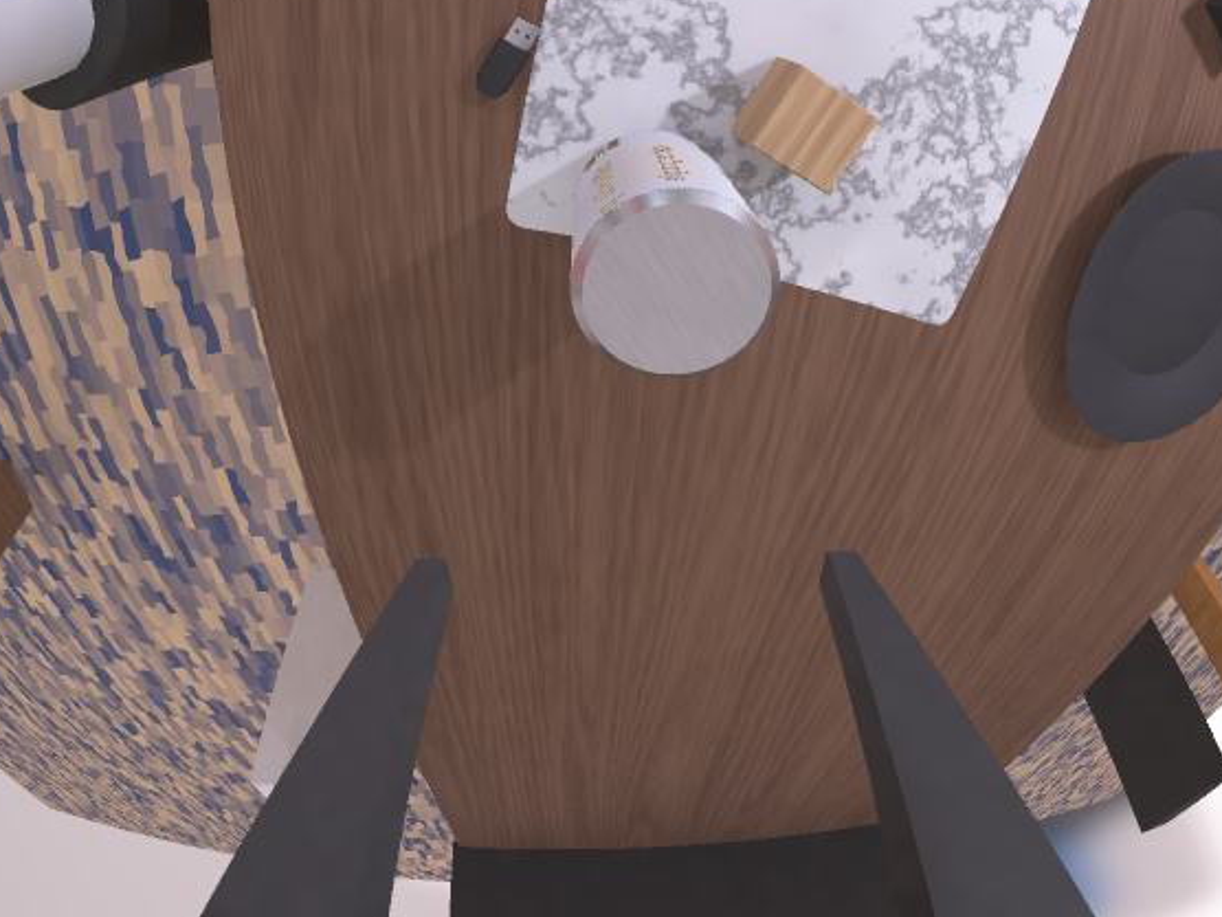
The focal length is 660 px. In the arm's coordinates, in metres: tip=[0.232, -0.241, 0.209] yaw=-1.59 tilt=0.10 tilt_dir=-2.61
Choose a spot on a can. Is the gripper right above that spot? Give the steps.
Can: at (667, 258)
Where the gripper would land: (610, 271)
Error right in the image ≈ 0.019 m
Error up in the image ≈ 0.004 m
Image right, in the arm's axes = (cos(yaw), sin(yaw)) = (cos(-1.59), sin(-1.59)) = (-0.019, -1.000)
Image up, in the arm's axes = (-sin(yaw), cos(yaw)) = (1.000, -0.019)
Move = error right × image right + error up × image up = 0.019 × (-0.019, -1.000) + 0.004 × (1.000, -0.019) = (0.004, -0.019) m
Target = tip + move = (0.232, -0.241) + (0.004, -0.019) = (0.236, -0.260) m
Distance to move = √(0.004² + (-0.019)²) = 0.019 m
Lined up (within 0.02 m)? 0.019 < 0.02, so yes
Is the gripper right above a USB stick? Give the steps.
USB stick: at (506, 60)
Where the gripper would land: (610, 271)
Error right in the image ≈ -0.040 m
Error up in the image ≈ 0.065 m
Image right, in the arm's axes = (cos(yaw), sin(yaw)) = (cos(-1.59), sin(-1.59)) = (-0.019, -1.000)
Image up, in the arm's axes = (-sin(yaw), cos(yaw)) = (1.000, -0.019)
Move = error right × image right + error up × image up = -0.040 × (-0.019, -1.000) + 0.065 × (1.000, -0.019) = (0.066, 0.039) m
Target = tip + move = (0.232, -0.241) + (0.066, 0.039) = (0.298, -0.202) m
Distance to move = √(0.066² + 0.039²) = 0.077 m
Lined up (within 0.02 m)? 0.077 ≥ 0.02, so no
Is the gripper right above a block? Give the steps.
Block: at (803, 124)
Where the gripper would land: (610, 271)
Error right in the image ≈ 0.083 m
Error up in the image ≈ 0.040 m
Image right, in the arm's axes = (cos(yaw), sin(yaw)) = (cos(-1.59), sin(-1.59)) = (-0.019, -1.000)
Image up, in the arm's axes = (-sin(yaw), cos(yaw)) = (1.000, -0.019)
Move = error right × image right + error up × image up = 0.083 × (-0.019, -1.000) + 0.040 × (1.000, -0.019) = (0.038, -0.084) m
Target = tip + move = (0.232, -0.241) + (0.038, -0.084) = (0.270, -0.325) m
Distance to move = √(0.038² + (-0.084)²) = 0.092 m
Lined up (within 0.02 m)? 0.092 ≥ 0.02, so no
